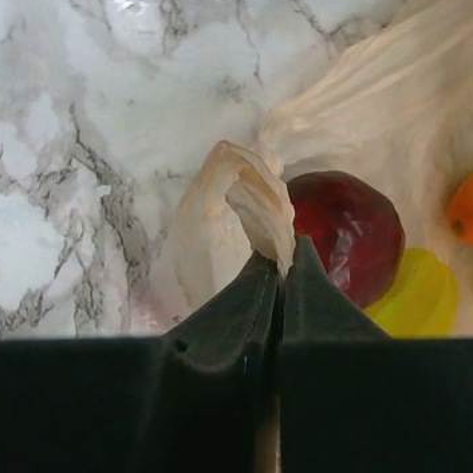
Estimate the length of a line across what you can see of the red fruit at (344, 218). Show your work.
Real size ≈ 7.2 cm
Edges: (312, 173), (391, 283)
Apparent size = sqrt((391 - 312)^2 + (283 - 173)^2) = 135 px
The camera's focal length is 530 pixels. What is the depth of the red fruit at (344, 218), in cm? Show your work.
Depth = focal length * real size / apparent size = 530 * 7.2 / 135 = 28.3 cm
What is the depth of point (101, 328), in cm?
27.2
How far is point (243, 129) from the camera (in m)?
0.295
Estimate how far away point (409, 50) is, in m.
0.329
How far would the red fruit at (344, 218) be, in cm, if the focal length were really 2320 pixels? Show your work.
Depth = focal length * real size / apparent size = 2320 * 7.2 / 135 = 123.7 cm
